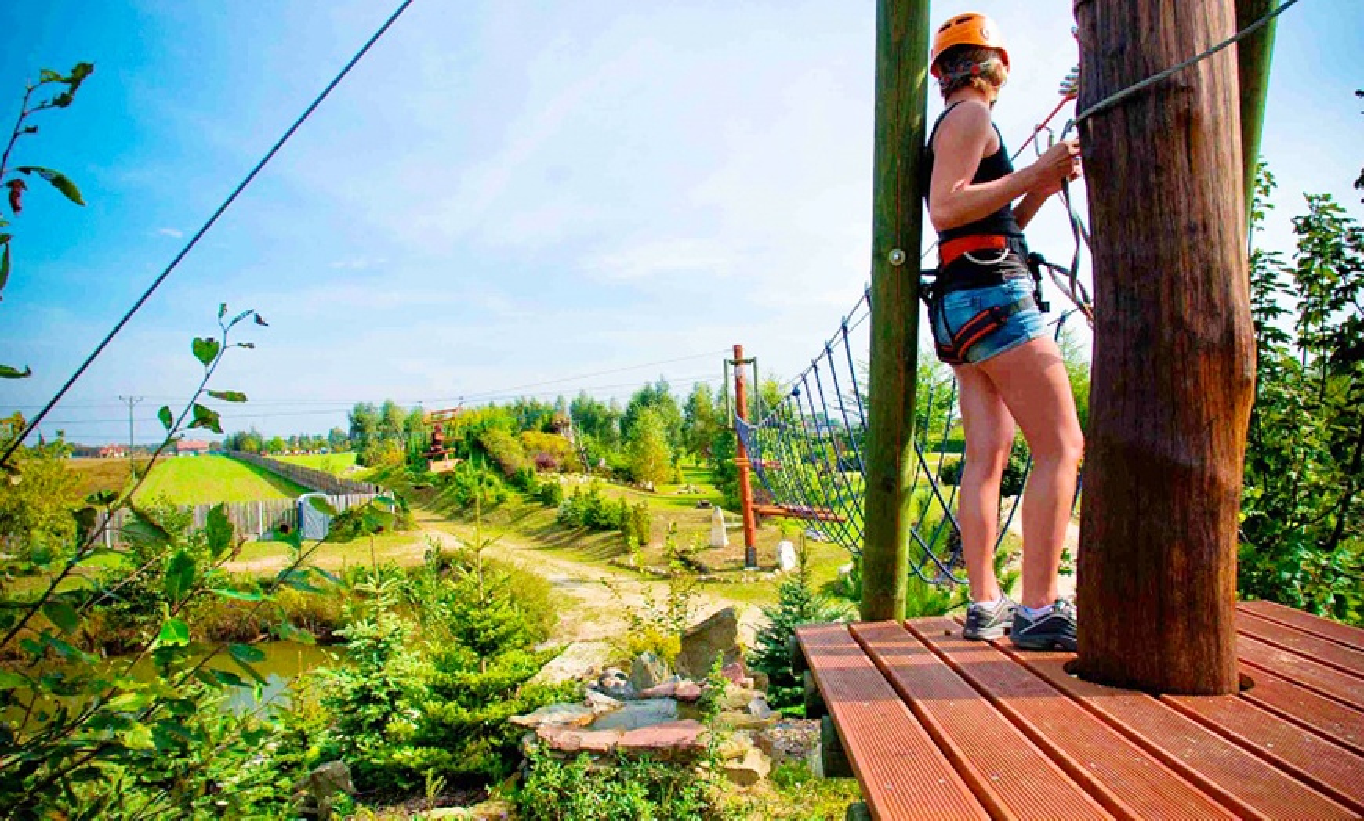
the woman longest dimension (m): 1.94
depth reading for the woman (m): 2.51
